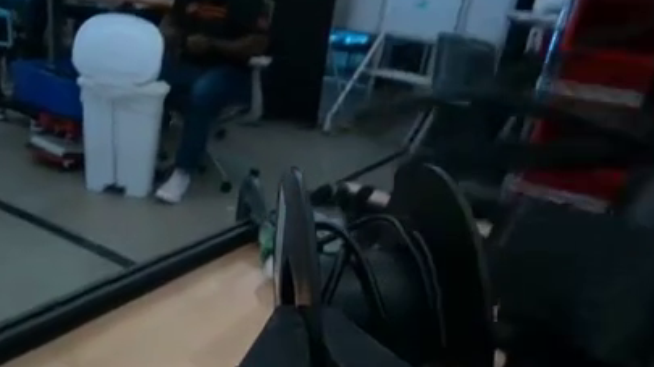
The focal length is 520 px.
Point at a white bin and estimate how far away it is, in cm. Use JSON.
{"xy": [123, 109], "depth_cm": 267.6}
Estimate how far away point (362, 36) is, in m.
4.715
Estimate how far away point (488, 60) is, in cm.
315.9
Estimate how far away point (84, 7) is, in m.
3.443
